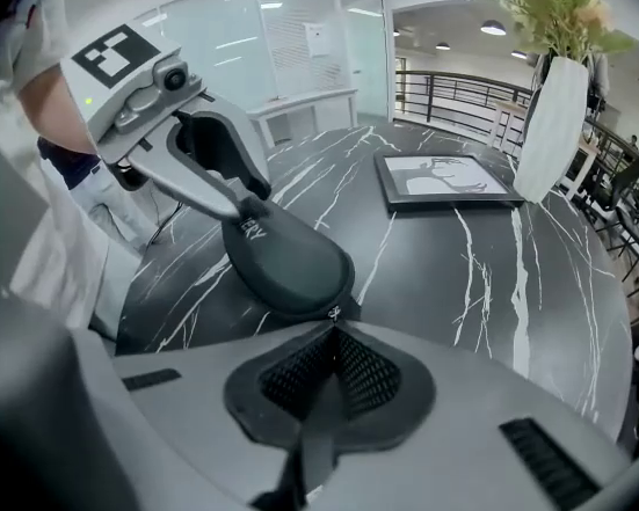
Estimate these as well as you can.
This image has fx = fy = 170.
From the viewpoint of this photo, the spot at pixel (370,118) is 254 centimetres away.
The extra depth of the spot at pixel (295,106) over the spot at pixel (476,146) is 88 centimetres.
Of the spot at pixel (402,158) and the spot at pixel (208,276), nearest the camera position is the spot at pixel (208,276).
The distance from the camera to the spot at pixel (386,350) comes out to 7 centimetres.
In camera coordinates, the spot at pixel (220,236) has a depth of 23 centimetres.
